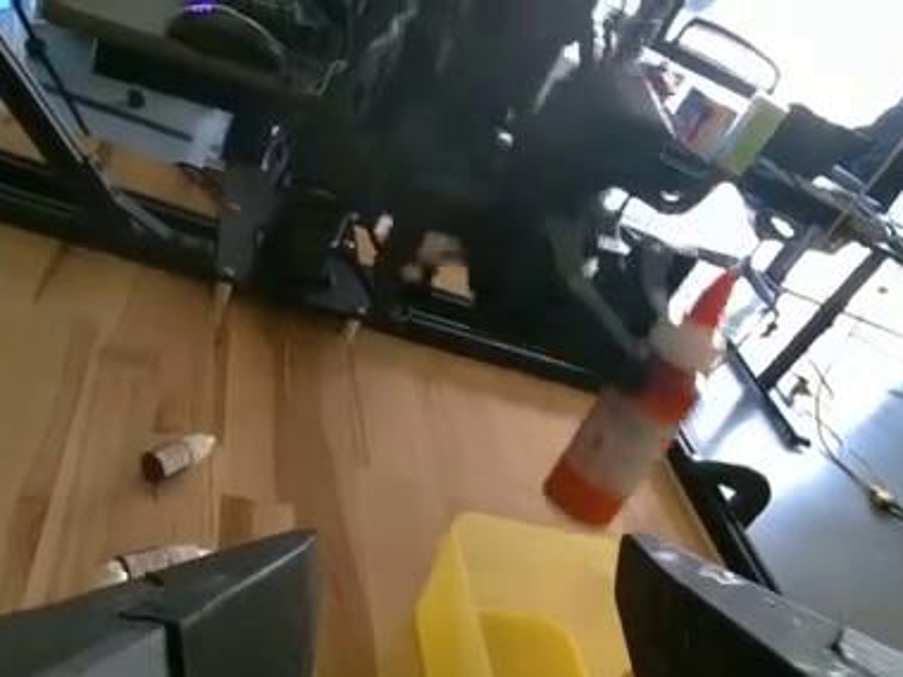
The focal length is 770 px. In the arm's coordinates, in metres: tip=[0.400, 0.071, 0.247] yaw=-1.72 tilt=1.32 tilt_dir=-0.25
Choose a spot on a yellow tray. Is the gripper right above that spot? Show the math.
Yellow tray: at (522, 644)
Spot straight below the gripper: below the picture
Gap right in the picture ≈ 0.159 m
Gap up in the picture ≈ 0.220 m
Picture right, in the arm's axes = (cos(yaw), sin(yaw)) = (cos(-1.72), sin(-1.72)) = (-0.149, -0.989)
Picture up, in the arm's axes = (-sin(yaw), cos(yaw)) = (0.989, -0.149)
Move = gap right × picture right + gap up × picture up = 0.159 × (-0.149, -0.989) + 0.220 × (0.989, -0.149) = (0.194, -0.190) m
Target = tip + move = (0.400, 0.071) + (0.194, -0.190) = (0.594, -0.119) m
Length of the move = √(0.194² + (-0.190)²) = 0.272 m
Lined up (within 0.02 m)? 0.272 ≥ 0.02, so no
